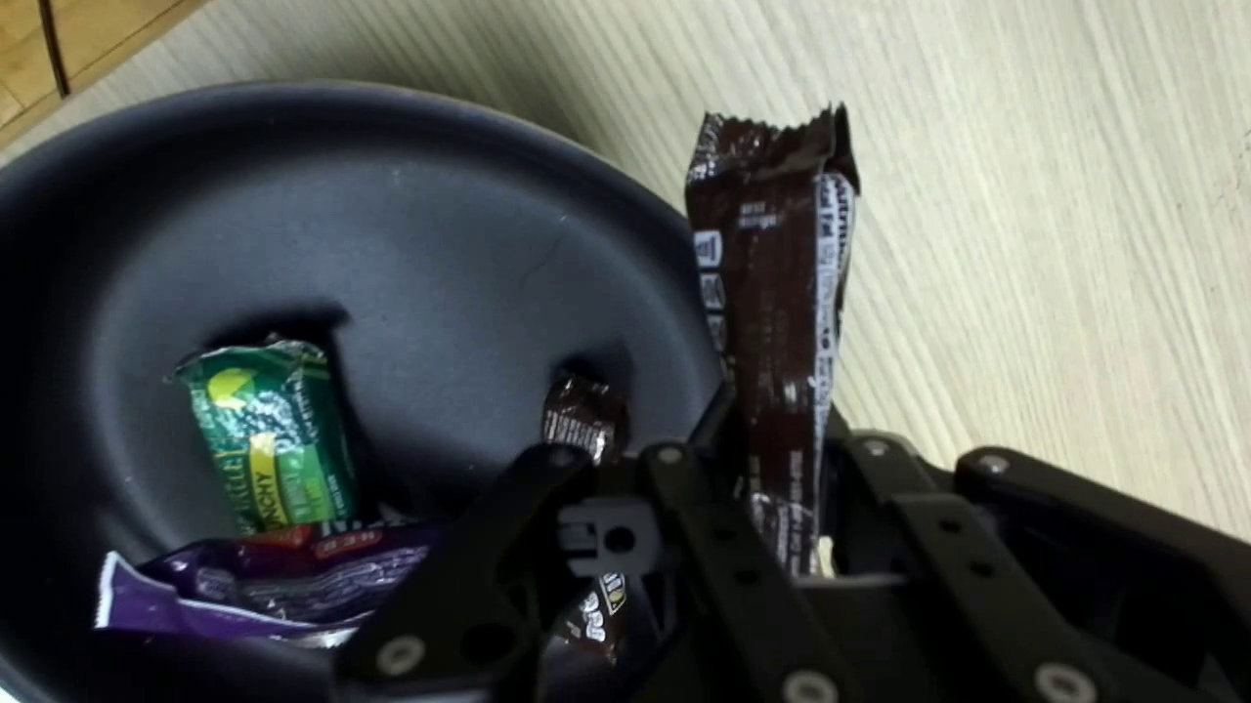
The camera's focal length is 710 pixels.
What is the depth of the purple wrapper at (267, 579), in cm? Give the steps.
Actual size ≈ 3.4 cm
Opposite edges: (264, 534), (272, 635)
Apparent size = √((272 − 264)² + (635 − 534)²) = 101 px
Depth = focal length × actual size ÷ apparent size = 710 × 3.4 ÷ 101 = 23.9 cm
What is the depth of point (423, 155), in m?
0.227
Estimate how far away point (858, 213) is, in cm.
25.3
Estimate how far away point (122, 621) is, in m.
0.233
